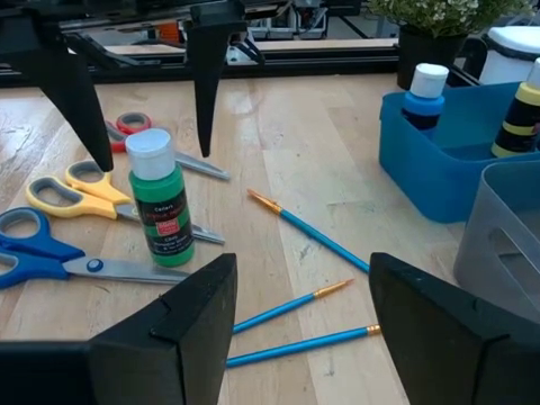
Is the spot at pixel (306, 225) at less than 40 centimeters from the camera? Yes
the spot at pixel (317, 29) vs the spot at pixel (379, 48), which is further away It's the spot at pixel (317, 29).
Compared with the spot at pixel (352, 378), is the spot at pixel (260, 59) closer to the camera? No
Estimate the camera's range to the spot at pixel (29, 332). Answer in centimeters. 22.6 centimeters from the camera.
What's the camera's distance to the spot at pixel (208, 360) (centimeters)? Maybe 7.5 centimeters.
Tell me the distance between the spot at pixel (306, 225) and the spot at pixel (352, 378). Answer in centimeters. It comes to 12.3 centimeters.
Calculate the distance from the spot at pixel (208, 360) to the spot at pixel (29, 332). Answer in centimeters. Just about 21.0 centimeters.
